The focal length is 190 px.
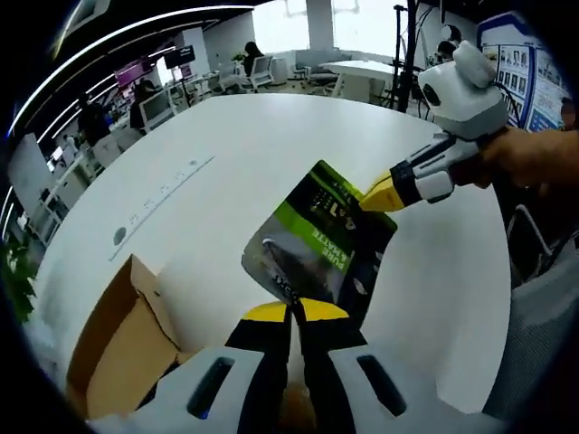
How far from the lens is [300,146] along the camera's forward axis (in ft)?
1.099

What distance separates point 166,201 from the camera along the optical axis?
0.276 m

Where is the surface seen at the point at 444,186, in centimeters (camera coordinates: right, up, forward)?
(12.2, 2.4, 12.1)

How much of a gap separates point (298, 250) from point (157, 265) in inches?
7.69

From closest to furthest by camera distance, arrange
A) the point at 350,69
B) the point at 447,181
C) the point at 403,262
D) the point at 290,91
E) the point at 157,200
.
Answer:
the point at 447,181, the point at 403,262, the point at 157,200, the point at 350,69, the point at 290,91

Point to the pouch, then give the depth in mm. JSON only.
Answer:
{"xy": [318, 242], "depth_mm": 151}

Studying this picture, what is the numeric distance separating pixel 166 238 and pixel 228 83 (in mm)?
3757

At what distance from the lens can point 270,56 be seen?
239.6cm

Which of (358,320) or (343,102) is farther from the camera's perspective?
(343,102)

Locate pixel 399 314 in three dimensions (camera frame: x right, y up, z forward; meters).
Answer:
(0.098, -0.093, 0.144)

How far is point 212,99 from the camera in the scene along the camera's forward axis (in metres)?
0.739

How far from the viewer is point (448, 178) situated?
11.5 centimetres

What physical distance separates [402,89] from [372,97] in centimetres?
225.6

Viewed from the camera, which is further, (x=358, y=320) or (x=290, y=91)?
(x=290, y=91)

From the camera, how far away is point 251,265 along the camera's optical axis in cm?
11.3

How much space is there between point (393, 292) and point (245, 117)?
529 millimetres

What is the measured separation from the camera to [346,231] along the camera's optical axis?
0.559 feet

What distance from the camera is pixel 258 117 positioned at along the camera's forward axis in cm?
46.3
